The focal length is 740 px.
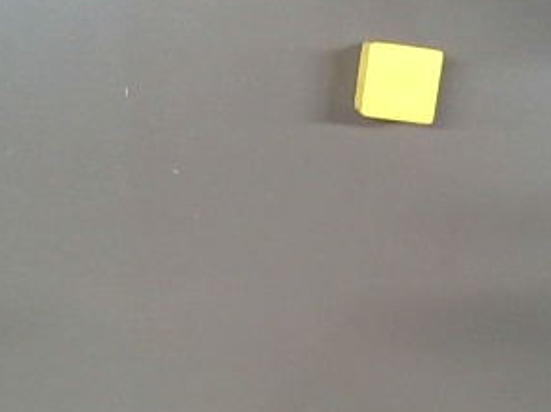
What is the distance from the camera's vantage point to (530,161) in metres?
0.55

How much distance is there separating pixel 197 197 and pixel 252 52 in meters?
0.12

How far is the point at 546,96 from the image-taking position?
540 millimetres

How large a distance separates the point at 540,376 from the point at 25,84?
0.46 meters

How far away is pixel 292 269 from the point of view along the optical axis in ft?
1.87

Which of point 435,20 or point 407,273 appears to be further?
point 407,273

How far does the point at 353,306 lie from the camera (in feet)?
1.89

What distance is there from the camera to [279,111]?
1.785 ft

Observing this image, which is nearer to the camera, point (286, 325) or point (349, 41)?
point (349, 41)

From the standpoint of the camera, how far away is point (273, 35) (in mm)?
533

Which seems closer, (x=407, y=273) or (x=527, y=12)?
(x=527, y=12)

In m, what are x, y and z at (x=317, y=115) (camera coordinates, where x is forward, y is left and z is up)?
(0.545, -0.031, 0.067)

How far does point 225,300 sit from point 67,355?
0.13 m

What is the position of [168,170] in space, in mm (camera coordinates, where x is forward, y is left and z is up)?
(554, 79, 26)

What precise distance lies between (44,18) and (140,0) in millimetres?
70

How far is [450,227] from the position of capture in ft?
1.84

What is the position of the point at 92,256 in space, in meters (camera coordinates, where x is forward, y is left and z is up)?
(0.569, 0.140, -0.039)

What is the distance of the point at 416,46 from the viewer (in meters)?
0.53

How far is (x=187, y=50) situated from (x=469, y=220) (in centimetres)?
24.6

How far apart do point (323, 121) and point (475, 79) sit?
0.12m

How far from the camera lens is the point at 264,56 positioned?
536 mm
